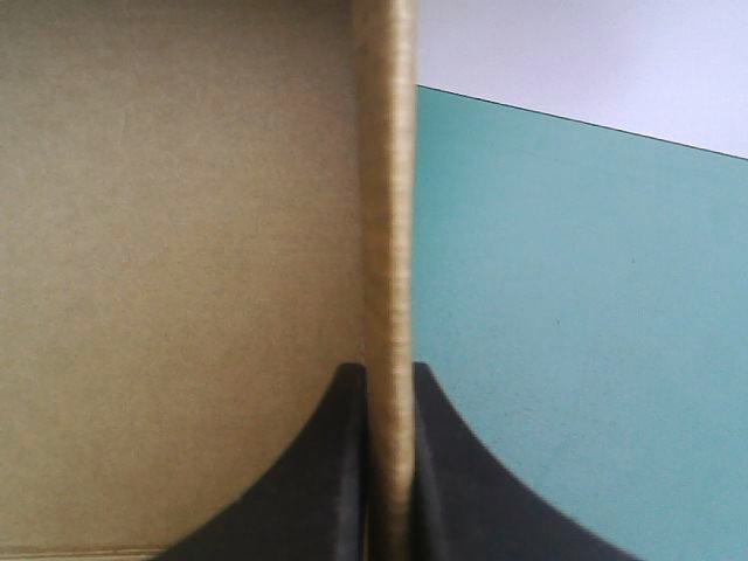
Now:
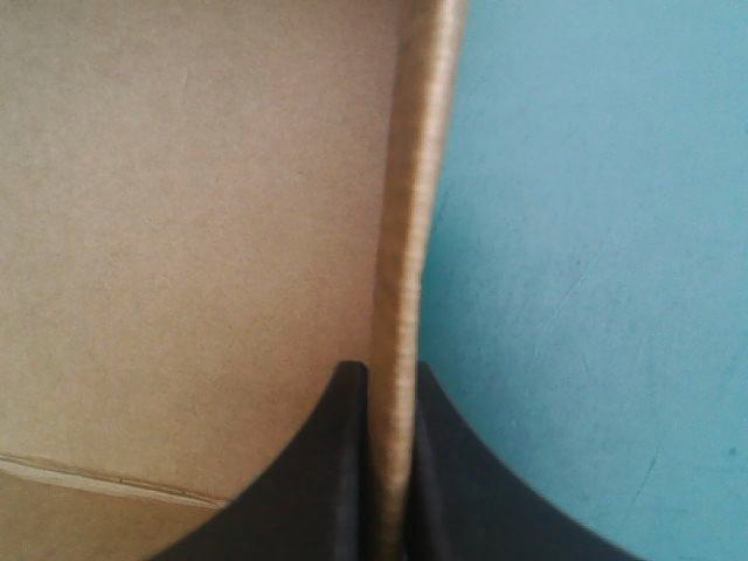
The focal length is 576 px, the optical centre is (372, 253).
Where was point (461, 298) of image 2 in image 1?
hidden
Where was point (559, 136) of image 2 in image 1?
[431, 315]
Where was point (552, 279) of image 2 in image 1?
hidden
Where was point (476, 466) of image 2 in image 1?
on the gripper
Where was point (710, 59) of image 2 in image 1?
[531, 279]
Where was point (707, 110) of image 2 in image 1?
[526, 310]
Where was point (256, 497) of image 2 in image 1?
on the gripper
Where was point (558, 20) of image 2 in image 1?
[438, 243]
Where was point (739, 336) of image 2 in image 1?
[537, 465]
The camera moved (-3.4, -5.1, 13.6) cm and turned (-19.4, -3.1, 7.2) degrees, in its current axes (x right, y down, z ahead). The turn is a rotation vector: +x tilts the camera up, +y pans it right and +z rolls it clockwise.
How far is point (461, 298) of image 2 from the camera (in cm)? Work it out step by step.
Same point in image 1: hidden, so can't triangulate
Depth by eye ≈ 30.8 cm
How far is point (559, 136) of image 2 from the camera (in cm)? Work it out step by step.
Same point in image 1: (431, 315)
Lens distortion: small
With the camera's turn undone = (431, 315) rotated by (19.4, 3.1, -7.2) degrees = (460, 107)
Parallax in x = 460 - 559 = -99 px
Pixels from centre = 460 - 372 = 88 px
Depth = (focal length * move right - pixels from centre * move ahead) / parallax = (576 * (-3.4) - 88 * 13.6) / (-99) = (-1958.4 - 1196.8) / (-99) = -3155.2 / (-99) = 31.9 cm
